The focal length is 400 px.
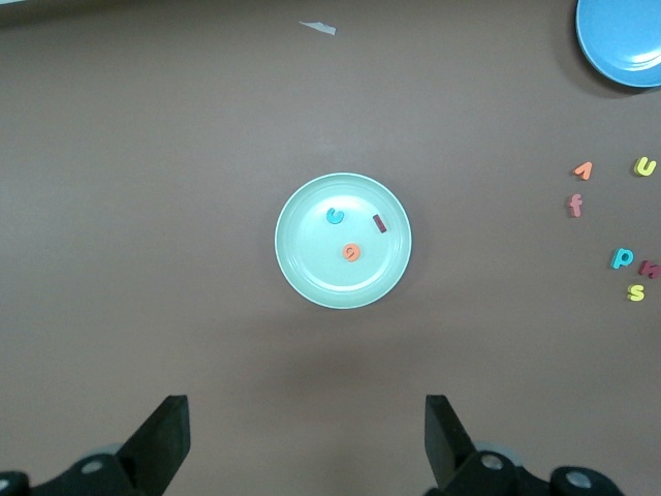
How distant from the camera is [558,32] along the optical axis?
572mm

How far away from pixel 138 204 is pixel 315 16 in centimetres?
38.2

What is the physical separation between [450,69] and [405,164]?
0.15 meters

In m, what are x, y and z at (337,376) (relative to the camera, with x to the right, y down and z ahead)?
(0.005, 0.193, 0.623)

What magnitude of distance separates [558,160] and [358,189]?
11.75 inches

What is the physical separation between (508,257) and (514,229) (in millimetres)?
43

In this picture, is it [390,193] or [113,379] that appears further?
[113,379]

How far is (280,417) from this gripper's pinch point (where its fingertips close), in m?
0.51

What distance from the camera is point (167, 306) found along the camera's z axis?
0.62 meters

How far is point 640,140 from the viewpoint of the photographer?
58.2 centimetres

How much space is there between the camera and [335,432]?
0.63 m

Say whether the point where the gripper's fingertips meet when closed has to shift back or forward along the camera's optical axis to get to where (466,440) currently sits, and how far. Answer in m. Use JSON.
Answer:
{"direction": "back", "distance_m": 0.047}

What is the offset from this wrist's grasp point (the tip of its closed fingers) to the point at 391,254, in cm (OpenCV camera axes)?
(9.6, -5.9, 42.8)

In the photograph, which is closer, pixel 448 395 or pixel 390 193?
pixel 390 193

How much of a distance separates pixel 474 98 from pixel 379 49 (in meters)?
0.16

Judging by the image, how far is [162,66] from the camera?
0.59 meters

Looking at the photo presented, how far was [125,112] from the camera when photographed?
1.946 feet

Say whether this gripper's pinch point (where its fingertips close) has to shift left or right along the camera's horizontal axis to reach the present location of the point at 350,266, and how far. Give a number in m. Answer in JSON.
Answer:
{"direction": "right", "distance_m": 0.036}

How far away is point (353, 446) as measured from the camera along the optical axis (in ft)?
2.07

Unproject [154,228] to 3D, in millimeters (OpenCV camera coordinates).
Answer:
(-273, -36, 608)

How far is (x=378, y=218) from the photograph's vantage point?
0.59 m

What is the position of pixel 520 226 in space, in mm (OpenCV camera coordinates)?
(279, -38, 597)

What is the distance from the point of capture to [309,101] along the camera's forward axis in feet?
1.92

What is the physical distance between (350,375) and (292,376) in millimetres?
90
